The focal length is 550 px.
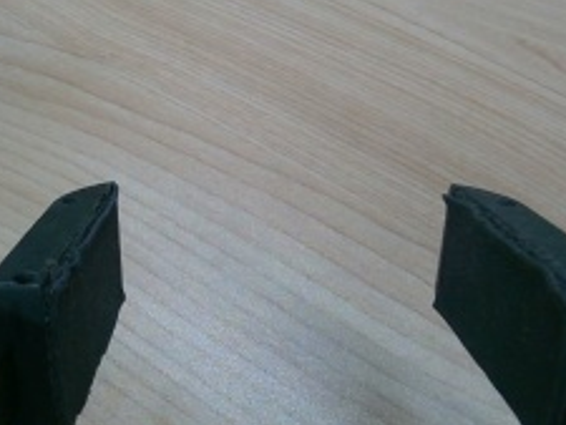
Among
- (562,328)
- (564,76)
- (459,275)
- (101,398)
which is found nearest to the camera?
(562,328)

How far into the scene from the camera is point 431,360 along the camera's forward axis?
0.468 ft

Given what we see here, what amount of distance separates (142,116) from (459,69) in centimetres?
11.2

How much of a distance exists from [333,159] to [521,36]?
0.303 ft

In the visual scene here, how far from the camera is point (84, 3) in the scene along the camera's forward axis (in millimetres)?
212

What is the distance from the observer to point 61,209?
0.287 ft

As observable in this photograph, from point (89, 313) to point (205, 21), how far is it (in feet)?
0.508

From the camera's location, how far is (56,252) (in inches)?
2.89

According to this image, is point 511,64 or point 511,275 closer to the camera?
point 511,275

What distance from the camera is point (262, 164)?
173mm

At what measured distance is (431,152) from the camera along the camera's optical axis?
0.581ft

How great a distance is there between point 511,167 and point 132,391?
129 millimetres

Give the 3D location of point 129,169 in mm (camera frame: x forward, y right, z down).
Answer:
(170, -49, -14)

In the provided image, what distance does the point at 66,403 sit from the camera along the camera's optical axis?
0.072m

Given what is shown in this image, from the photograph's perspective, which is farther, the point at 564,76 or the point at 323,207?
the point at 564,76

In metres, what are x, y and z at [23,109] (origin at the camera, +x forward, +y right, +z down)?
(0.182, -0.091, -0.036)

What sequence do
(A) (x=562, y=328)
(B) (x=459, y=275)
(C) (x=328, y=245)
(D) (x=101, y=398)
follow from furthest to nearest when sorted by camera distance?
(C) (x=328, y=245)
(D) (x=101, y=398)
(B) (x=459, y=275)
(A) (x=562, y=328)

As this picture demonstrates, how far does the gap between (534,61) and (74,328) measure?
0.185 meters

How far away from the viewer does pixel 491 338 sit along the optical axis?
0.090 metres

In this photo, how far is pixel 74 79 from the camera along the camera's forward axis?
19.0 centimetres

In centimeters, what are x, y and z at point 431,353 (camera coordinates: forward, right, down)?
(14.4, 3.7, 3.5)

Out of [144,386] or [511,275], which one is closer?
[511,275]
